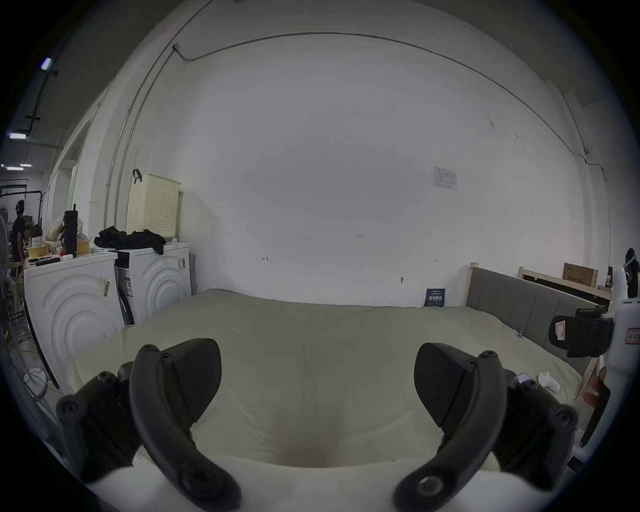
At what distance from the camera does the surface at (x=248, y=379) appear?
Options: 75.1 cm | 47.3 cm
47.3 cm

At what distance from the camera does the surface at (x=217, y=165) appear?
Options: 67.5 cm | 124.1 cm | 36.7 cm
124.1 cm

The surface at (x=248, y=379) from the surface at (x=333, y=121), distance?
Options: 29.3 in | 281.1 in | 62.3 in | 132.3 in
62.3 in

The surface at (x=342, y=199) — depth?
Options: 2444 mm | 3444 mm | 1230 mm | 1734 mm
1230 mm

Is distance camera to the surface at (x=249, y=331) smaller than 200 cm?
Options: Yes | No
Yes

